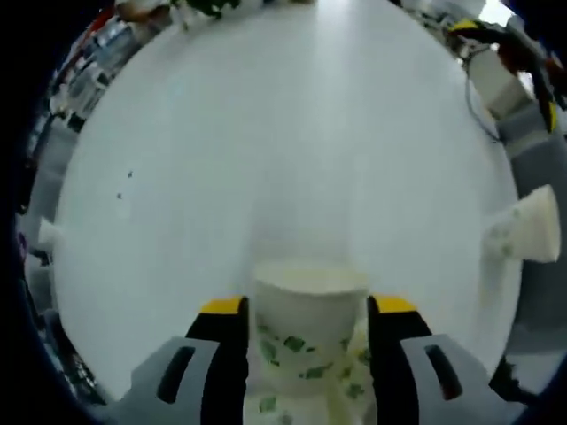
What's the camera depth reading for pixel <425, 347>?
Roughly 2.0 inches.

